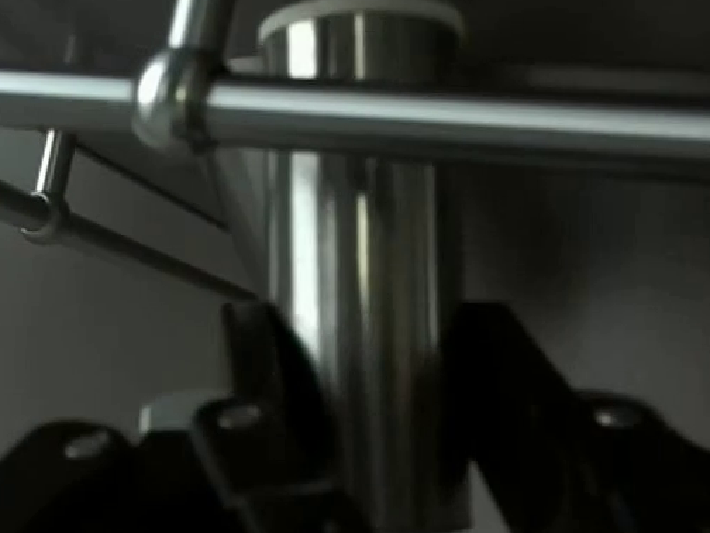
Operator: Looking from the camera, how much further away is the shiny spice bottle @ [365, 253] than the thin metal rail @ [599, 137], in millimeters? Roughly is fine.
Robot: 30 millimetres.
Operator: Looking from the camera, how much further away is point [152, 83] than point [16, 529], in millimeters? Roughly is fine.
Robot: 32 millimetres.
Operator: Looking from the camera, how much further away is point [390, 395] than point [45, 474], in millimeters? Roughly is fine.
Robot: 40 millimetres.
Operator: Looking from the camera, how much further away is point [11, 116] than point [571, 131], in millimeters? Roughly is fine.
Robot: 26 millimetres.
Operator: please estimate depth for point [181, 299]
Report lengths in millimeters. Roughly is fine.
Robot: 488 millimetres.
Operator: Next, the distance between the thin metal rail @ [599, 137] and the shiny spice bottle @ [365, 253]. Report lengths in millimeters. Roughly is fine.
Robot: 41 millimetres.
